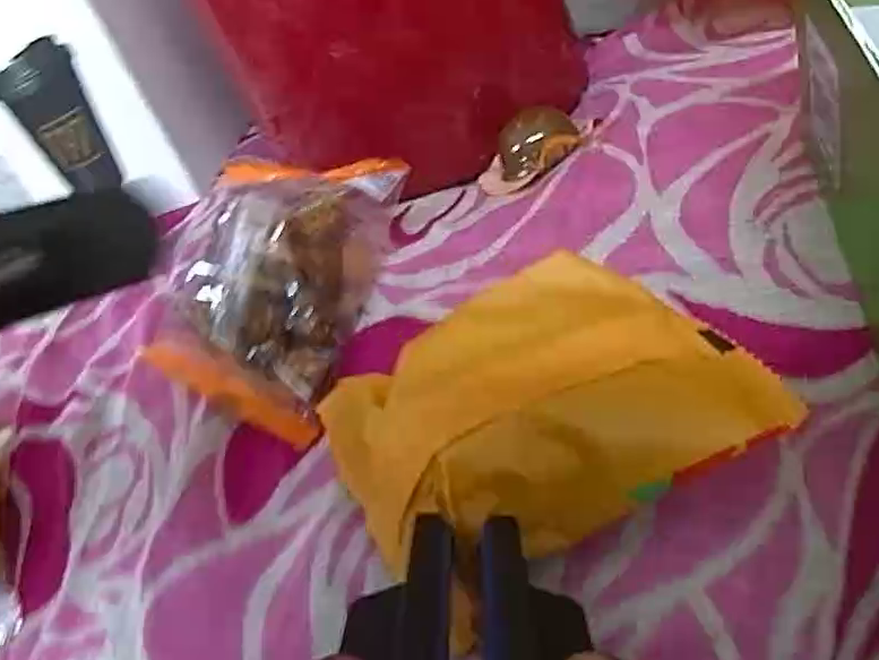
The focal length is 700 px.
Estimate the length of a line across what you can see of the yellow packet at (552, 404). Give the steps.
Actual span ≈ 7.9 cm
Edge pixels: (359, 507), (703, 324)
Span in pixels = √((703 − 359)² + (507 − 324)²) = 390 px
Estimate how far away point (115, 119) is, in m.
0.262
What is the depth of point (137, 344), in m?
0.227
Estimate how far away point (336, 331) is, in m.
0.185
